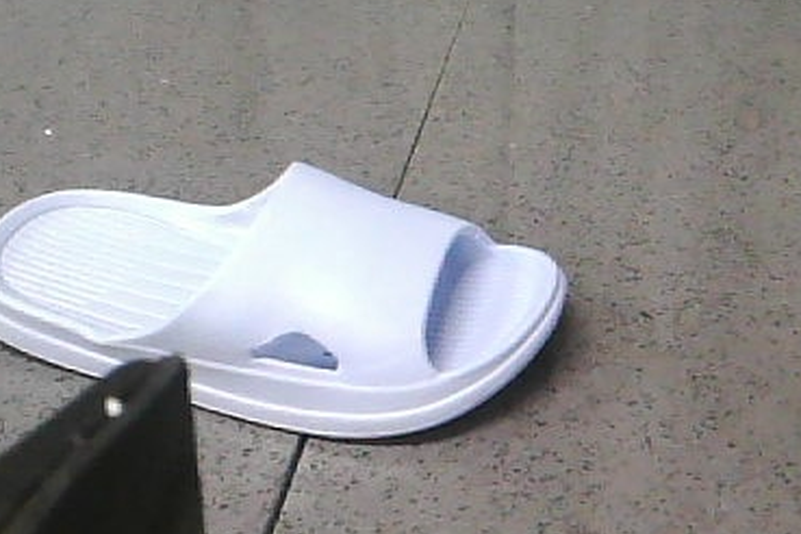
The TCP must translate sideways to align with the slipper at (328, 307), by 69 mm left.
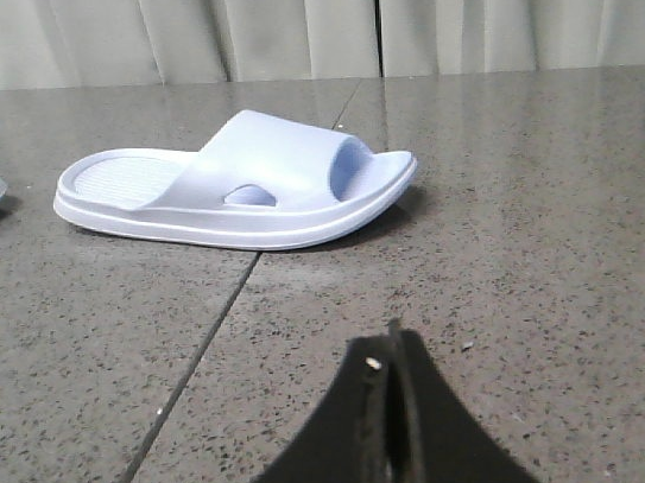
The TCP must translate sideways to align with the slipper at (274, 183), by 64 mm left.
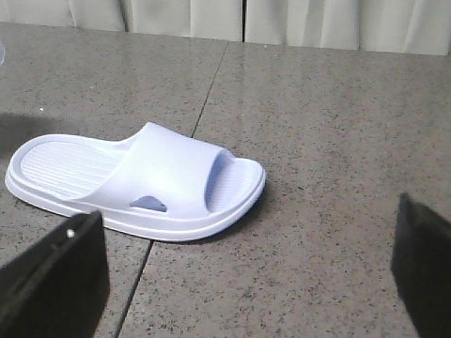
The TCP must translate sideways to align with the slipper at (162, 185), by 71 mm left.
